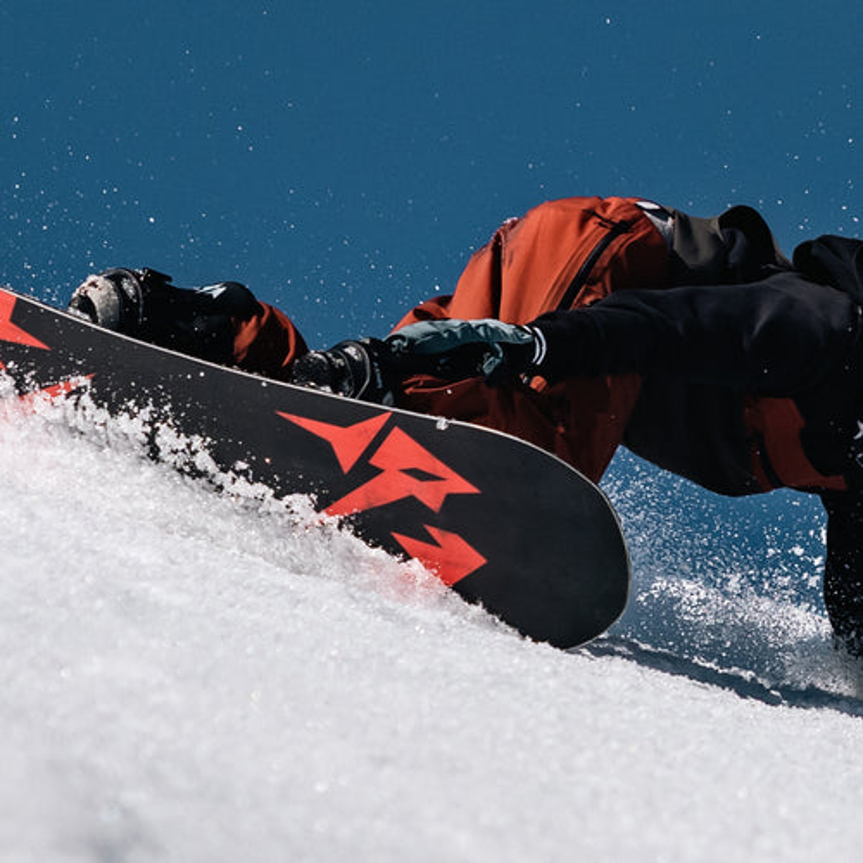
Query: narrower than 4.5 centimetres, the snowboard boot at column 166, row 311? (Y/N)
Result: N
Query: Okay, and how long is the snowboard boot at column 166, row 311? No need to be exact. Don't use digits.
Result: twenty-nine centimetres
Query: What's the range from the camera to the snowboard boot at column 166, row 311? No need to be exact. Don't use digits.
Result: one hundred ninety-two centimetres
